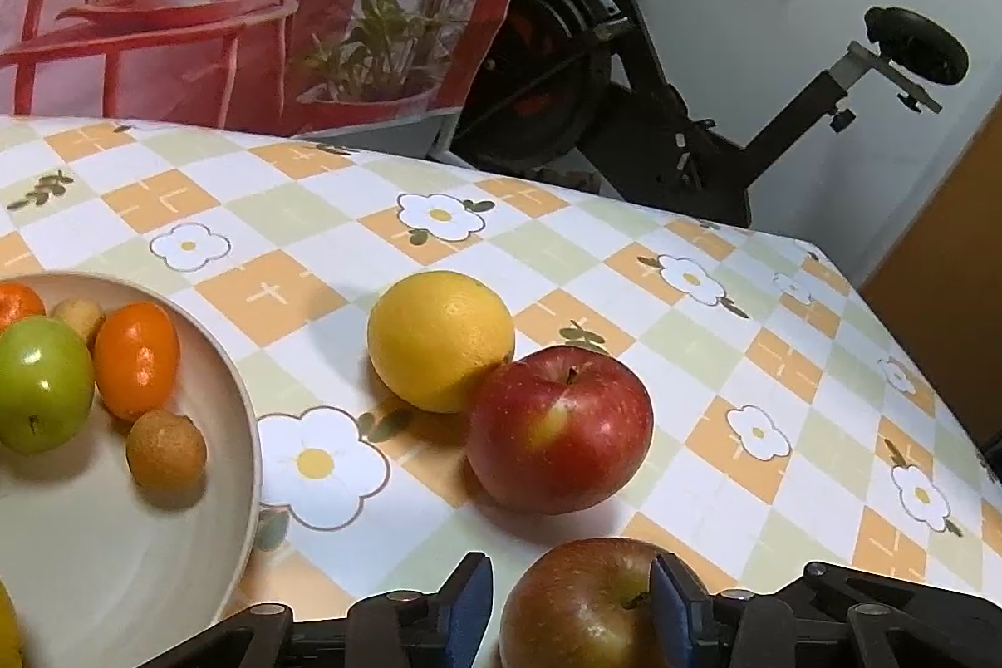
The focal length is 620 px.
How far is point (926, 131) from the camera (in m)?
1.086
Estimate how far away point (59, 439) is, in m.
0.155
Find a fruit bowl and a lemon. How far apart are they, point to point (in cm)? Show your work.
Fruit bowl: pixel (244, 442), depth ~ 18.6 cm
Lemon: pixel (439, 338), depth ~ 22.3 cm
Offset in the image plane ~ 7.1 cm
Depth offset = 22.3 - 18.6 = 3.7 cm
Distance = sqrt(offset in the image plane**2 + depth offset**2) = sqrt(7.1**2 + 3.7**2) = 8.0 cm
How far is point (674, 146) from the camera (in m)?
1.091
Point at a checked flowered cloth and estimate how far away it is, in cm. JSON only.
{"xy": [664, 326], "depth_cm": 37.2}
